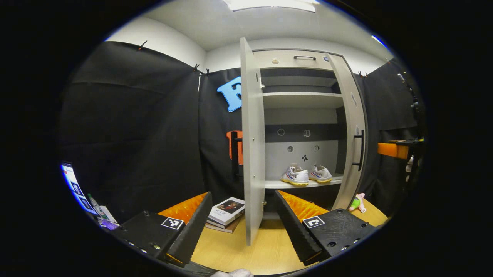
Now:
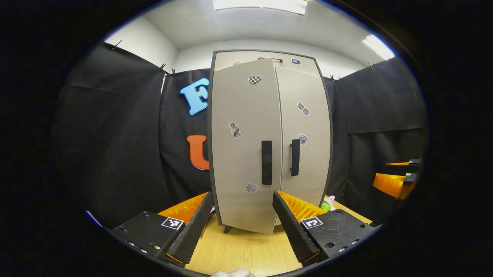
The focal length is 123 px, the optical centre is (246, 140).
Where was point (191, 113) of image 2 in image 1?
[229, 110]
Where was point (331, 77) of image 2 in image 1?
[359, 73]
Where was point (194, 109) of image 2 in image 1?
[232, 106]
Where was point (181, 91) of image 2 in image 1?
[219, 89]
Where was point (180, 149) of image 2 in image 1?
[220, 144]
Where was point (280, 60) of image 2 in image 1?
[313, 58]
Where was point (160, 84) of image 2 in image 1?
[196, 83]
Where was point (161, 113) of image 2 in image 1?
[200, 110]
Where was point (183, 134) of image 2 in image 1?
[222, 130]
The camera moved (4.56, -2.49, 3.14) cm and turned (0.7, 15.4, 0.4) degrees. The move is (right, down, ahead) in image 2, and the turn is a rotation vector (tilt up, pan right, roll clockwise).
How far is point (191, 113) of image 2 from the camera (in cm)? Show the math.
Match in image 1: (229, 110)
Lens distortion: too large to triangulate
Depth: about 89.4 cm
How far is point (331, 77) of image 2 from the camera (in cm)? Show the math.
Match in image 1: (359, 73)
Lens distortion: too large to triangulate
Depth: about 94.6 cm
